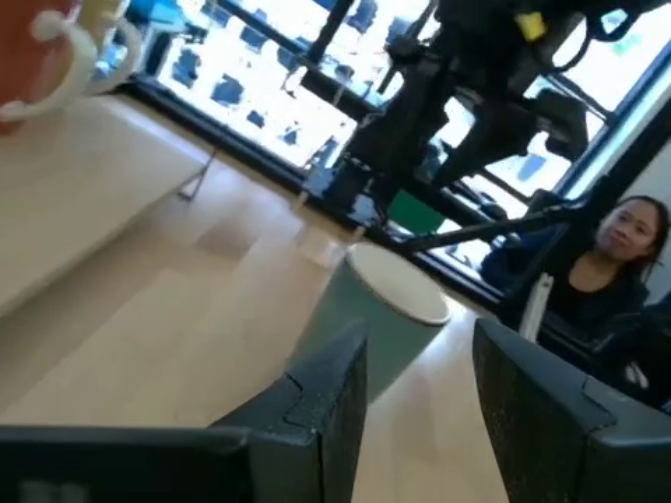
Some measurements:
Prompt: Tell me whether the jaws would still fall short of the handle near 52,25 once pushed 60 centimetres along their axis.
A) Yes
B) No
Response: B)

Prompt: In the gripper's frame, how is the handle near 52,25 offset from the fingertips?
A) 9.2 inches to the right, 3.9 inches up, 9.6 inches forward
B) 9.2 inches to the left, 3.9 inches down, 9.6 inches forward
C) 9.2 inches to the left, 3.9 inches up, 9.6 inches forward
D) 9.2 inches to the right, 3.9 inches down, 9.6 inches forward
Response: C)

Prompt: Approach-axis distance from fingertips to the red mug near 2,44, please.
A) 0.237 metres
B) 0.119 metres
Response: A)

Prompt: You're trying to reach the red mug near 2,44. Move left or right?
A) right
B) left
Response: B)

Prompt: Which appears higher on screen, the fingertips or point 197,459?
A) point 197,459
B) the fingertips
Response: B)

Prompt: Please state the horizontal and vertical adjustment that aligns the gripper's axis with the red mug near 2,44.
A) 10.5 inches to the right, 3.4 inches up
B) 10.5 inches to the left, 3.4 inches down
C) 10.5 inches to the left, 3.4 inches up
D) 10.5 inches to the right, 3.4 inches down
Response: C)

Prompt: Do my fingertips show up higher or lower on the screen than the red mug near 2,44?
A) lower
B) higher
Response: A)

